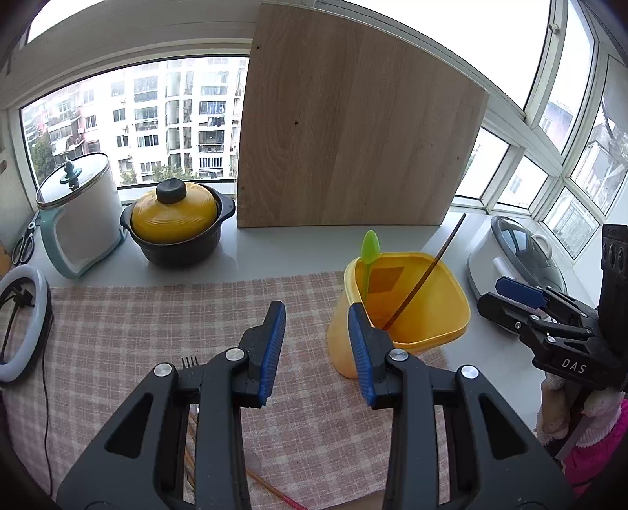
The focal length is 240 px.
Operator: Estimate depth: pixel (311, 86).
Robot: 33 cm
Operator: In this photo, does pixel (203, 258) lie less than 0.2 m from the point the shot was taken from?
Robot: no
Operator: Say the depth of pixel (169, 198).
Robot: 31 cm
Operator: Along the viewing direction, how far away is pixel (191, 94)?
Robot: 36 cm
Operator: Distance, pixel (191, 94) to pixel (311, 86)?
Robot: 24 cm
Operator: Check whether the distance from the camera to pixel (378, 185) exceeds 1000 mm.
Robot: no
